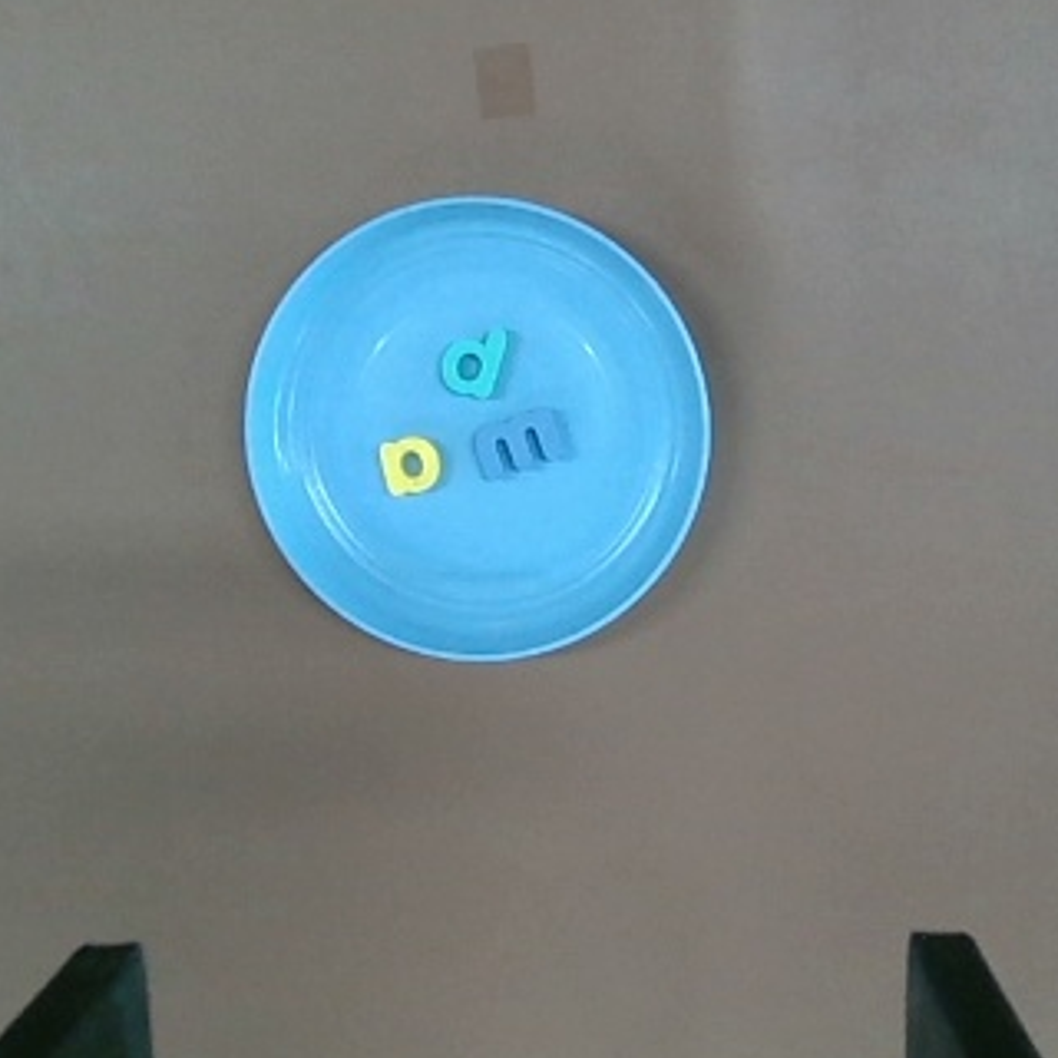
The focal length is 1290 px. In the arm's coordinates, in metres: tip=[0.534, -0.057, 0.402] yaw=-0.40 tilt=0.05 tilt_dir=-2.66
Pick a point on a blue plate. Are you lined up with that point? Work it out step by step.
Blue plate: pixel (477, 398)
Going straight down, the gripper lands at: (623, 500)
Error right in the image ≈ -0.063 m
Error up in the image ≈ 0.046 m
Image right, in the arm's axes = (cos(yaw), sin(yaw)) = (cos(-0.40), sin(-0.40)) = (0.921, -0.389)
Image up, in the arm's axes = (-sin(yaw), cos(yaw)) = (0.389, 0.921)
Move = error right × image right + error up × image up = -0.063 × (0.921, -0.389) + 0.046 × (0.389, 0.921) = (-0.040, 0.067) m
Goal = tip + move = (0.534, -0.057) + (-0.040, 0.067) = (0.494, 0.010) m
Length of the move = √((-0.040)² + 0.067²) = 0.078 m
Lined up (within 0.02 m)? 0.078 ≥ 0.02, so no
